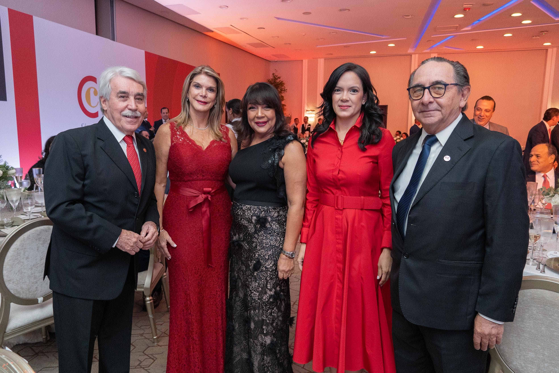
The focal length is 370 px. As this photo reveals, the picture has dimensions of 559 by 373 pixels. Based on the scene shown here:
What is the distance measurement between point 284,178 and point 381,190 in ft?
1.79

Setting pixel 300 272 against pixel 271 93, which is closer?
pixel 271 93

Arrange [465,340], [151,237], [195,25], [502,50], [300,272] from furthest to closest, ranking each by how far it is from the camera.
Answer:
[502,50], [195,25], [300,272], [151,237], [465,340]

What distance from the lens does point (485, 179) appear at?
129 cm

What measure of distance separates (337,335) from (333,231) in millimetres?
547

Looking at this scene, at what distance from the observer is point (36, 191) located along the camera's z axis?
342cm

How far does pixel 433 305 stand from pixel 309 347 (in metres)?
0.86

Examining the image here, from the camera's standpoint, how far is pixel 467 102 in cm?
141

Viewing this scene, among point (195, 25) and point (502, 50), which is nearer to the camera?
point (195, 25)

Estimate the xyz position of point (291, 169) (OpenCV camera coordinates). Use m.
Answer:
(0.07, -0.10, 2.06)

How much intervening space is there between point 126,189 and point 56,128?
5.91m

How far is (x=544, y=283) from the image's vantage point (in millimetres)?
1333

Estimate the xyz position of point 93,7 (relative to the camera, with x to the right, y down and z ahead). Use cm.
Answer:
(-391, -377, 771)

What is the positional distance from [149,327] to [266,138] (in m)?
2.08

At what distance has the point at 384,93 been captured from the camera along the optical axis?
15414mm

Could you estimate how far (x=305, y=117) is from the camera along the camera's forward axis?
15.0 m

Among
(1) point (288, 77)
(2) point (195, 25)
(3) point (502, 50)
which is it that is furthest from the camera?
(1) point (288, 77)

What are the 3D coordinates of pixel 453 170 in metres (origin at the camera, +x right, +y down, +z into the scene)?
(0.64, -0.06, 1.35)

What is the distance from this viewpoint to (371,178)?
6.28 feet

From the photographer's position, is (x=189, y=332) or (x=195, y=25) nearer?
(x=189, y=332)

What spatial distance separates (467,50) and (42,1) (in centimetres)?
1348

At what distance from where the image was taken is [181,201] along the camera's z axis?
2150 millimetres

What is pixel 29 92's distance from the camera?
19.8 ft
